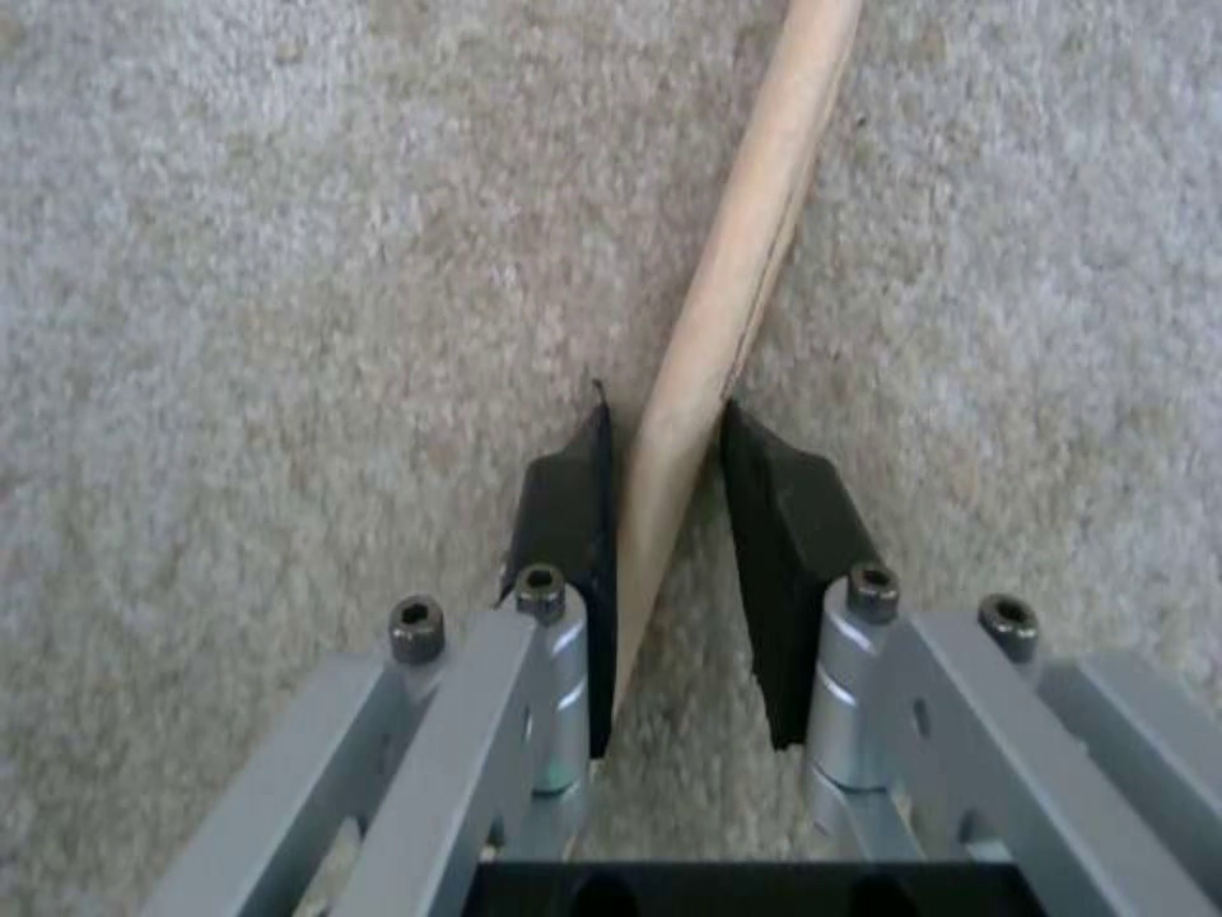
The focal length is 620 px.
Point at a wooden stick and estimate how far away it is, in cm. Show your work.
Location: (770, 180)
Edges: (674, 332), (744, 357)
Apparent span = √((744 − 674)² + (357 − 332)²) = 74 px
Physical span ≈ 1.5 cm
Distance = focal length × physical span / apparent span = 620 × 1.5 / 74 = 12.6 cm
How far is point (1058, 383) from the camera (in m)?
0.122
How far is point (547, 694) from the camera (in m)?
0.075
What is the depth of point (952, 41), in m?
0.134
